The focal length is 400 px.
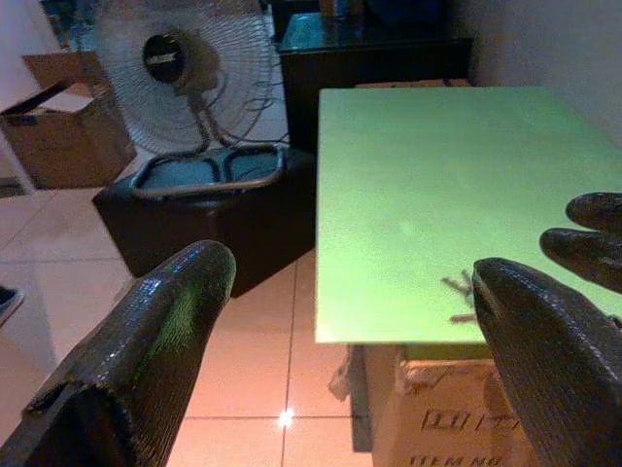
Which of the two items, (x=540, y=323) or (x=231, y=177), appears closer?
(x=540, y=323)

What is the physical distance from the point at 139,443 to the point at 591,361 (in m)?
0.073

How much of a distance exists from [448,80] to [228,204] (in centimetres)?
67.8

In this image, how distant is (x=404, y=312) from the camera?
385 millimetres

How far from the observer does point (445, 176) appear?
551 mm

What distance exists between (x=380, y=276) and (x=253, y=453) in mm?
600

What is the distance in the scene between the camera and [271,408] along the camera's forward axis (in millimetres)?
870

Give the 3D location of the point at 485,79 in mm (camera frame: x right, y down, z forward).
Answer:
(419, -380, 967)

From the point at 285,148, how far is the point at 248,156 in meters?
0.103

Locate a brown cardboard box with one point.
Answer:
(63,121)

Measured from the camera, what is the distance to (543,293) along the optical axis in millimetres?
77

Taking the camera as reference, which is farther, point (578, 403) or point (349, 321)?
point (349, 321)

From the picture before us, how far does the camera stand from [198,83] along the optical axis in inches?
35.07

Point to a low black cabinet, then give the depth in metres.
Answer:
(204, 204), 0.916 metres

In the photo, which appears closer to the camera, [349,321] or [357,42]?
[349,321]

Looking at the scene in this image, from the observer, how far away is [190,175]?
100.3 centimetres

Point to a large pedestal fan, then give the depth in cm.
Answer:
(190, 63), 83.3 cm

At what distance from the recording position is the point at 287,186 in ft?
3.326

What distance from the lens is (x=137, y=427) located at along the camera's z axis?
6.2 centimetres

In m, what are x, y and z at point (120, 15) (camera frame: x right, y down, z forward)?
(-0.410, -0.459, 0.822)
